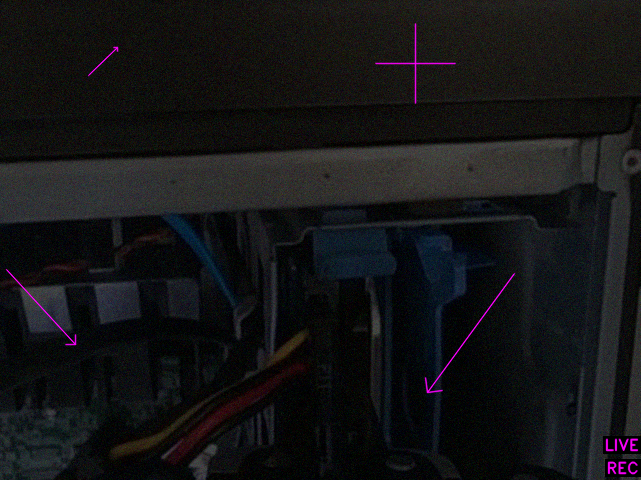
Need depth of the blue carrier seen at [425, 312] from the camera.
About 19.6 cm
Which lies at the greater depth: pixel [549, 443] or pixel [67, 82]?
Pixel [549, 443]
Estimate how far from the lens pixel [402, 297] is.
About 21.0 cm
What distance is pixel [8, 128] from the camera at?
About 12.3 cm
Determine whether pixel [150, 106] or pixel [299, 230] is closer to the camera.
Pixel [150, 106]
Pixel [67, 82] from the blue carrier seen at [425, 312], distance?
About 11.2 cm
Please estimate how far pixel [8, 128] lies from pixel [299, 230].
About 6.3 cm
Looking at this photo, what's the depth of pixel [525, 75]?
About 13.8 cm
